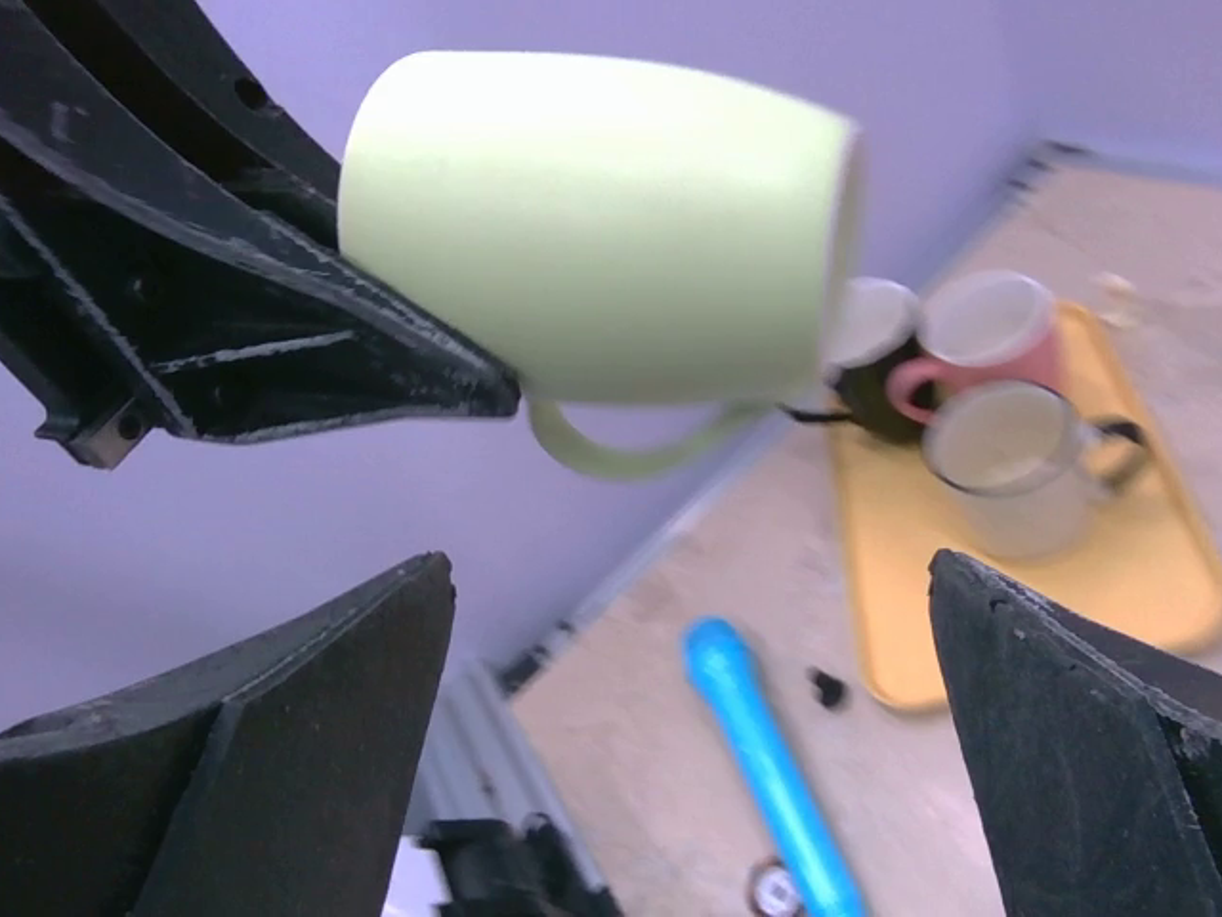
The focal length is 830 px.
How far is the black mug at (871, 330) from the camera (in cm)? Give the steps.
Real span ~ 10.4 cm
Endpoints: (852, 420), (883, 280)
Span in the image = sqrt((883 - 852)**2 + (420 - 280)**2) = 143 px
Depth = focal length * real span / span in the image = 830 * 10.4 / 143 = 60.4 cm
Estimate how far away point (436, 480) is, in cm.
64.7
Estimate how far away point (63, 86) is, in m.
0.141
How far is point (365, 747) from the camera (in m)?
0.112
